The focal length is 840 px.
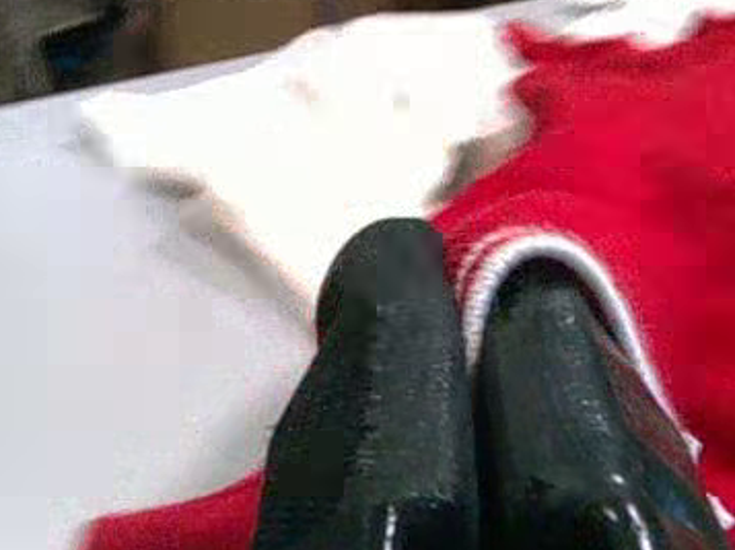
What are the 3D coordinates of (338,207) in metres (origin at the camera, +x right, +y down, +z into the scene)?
(-0.014, -0.032, 0.396)

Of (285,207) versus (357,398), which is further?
(285,207)

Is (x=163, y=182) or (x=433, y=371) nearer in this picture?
(x=433, y=371)

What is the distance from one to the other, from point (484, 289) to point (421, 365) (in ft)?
0.04

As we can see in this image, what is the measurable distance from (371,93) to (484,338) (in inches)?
16.84

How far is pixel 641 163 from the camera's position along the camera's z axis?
0.30m

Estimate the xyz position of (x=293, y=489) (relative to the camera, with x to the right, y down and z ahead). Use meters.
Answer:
(-0.005, 0.016, 0.063)

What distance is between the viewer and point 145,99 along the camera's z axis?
0.53 metres

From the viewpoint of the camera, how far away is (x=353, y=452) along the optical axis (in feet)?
0.20

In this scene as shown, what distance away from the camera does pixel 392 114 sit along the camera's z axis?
18.40 inches

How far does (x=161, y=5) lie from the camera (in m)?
1.15

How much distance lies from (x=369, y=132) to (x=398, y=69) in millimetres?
75

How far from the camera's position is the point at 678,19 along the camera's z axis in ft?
1.83

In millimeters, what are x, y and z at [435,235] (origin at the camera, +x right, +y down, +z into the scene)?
(7, -4, 85)

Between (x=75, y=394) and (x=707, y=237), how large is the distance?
0.806ft

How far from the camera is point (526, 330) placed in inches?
2.83

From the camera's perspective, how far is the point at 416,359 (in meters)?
0.07

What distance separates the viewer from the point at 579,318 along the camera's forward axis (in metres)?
0.07

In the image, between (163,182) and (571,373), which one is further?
(163,182)

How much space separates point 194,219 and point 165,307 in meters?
0.07
